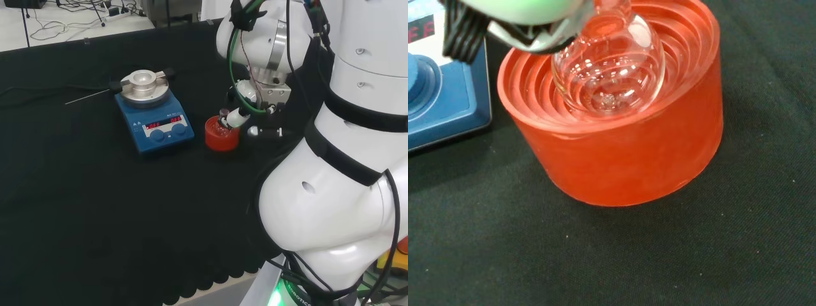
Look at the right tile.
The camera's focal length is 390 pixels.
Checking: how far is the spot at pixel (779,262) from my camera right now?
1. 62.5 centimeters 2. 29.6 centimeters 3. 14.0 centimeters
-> 3.
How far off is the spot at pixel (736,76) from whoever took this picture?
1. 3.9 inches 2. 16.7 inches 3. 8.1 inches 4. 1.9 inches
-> 3.
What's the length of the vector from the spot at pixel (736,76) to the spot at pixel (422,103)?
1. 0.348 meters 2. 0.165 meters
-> 2.
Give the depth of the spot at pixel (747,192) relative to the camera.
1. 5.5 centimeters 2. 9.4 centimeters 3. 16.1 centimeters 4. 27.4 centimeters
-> 3.
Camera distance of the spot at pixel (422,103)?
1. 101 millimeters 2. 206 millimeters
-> 2.
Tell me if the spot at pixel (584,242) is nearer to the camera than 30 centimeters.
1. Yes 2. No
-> 1.
